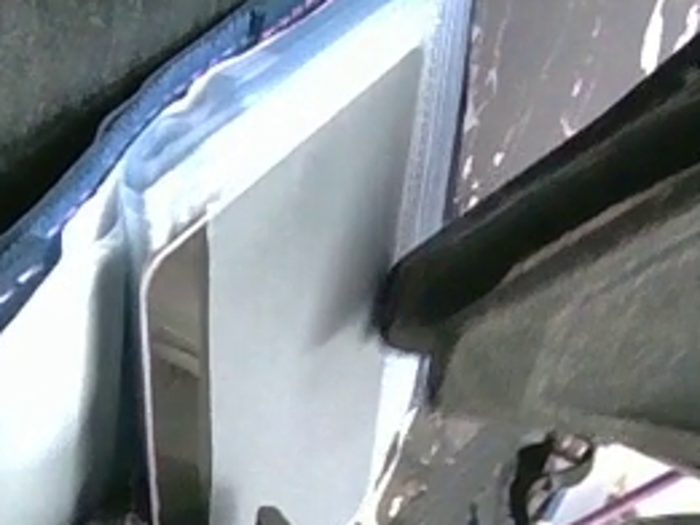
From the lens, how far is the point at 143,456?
0.416ft

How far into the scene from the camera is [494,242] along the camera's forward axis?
0.522 feet

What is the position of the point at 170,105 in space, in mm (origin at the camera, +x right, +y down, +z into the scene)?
(-18, -15, 116)

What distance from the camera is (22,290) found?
99 millimetres

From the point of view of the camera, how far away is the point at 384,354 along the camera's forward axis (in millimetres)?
181

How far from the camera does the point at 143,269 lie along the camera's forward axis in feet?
0.37

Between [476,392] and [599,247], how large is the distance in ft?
0.07

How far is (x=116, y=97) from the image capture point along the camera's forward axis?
0.11 m

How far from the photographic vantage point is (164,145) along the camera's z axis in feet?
0.37

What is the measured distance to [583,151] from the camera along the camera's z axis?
0.528ft

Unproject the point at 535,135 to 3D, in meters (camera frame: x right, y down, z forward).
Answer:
(0.039, -0.027, 0.261)

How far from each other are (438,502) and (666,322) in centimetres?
19.5

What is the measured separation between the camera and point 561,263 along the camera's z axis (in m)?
0.14

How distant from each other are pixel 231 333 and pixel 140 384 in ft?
0.05

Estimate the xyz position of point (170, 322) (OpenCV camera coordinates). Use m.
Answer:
(-0.019, 0.006, 0.119)

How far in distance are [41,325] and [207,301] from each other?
2.5cm

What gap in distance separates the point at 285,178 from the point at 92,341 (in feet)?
0.11
